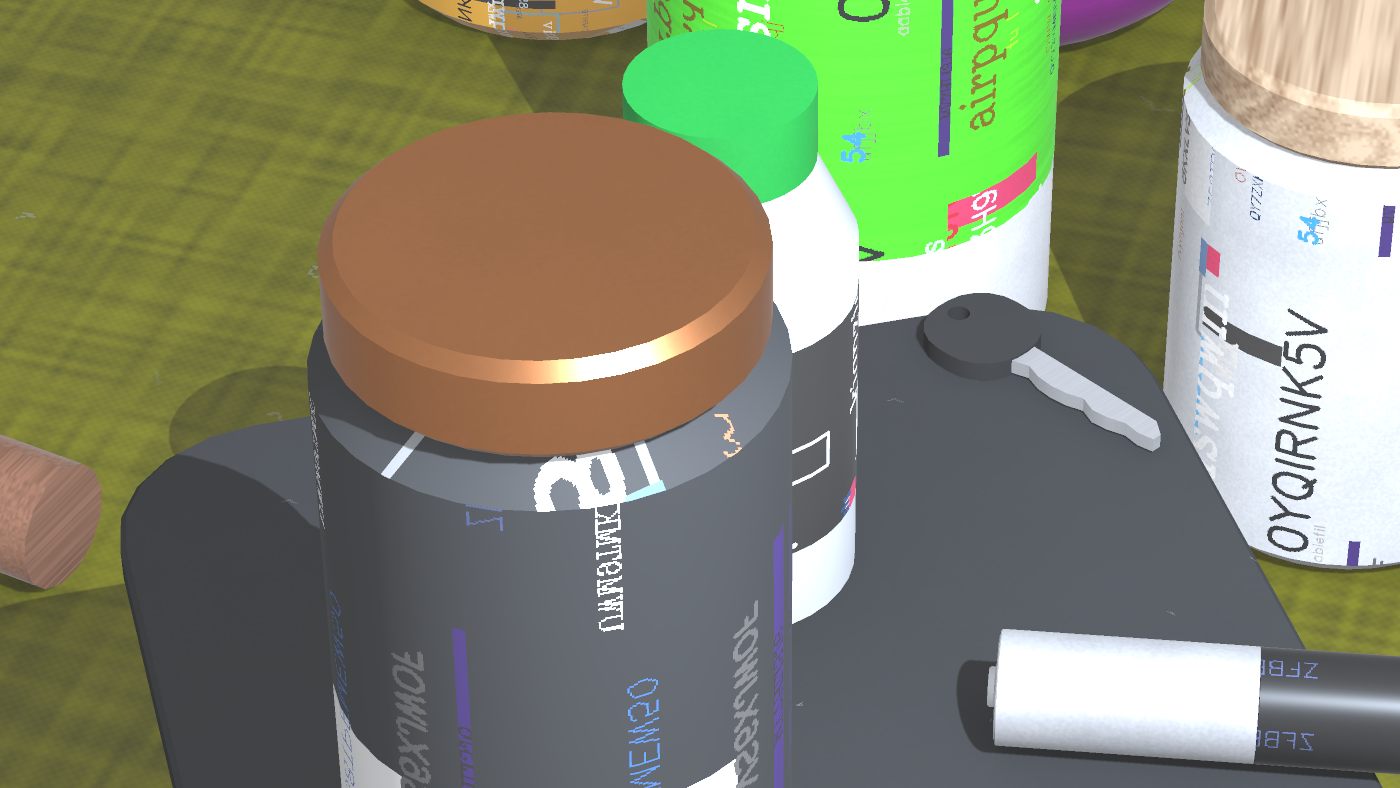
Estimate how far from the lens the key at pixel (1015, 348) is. 76.8 cm
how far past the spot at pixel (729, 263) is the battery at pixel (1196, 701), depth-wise 12.6 cm
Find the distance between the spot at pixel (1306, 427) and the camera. 87.8 cm
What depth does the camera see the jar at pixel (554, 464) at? 54.5 cm
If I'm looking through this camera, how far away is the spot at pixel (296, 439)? 75.6 cm
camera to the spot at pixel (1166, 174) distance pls 101.7 cm
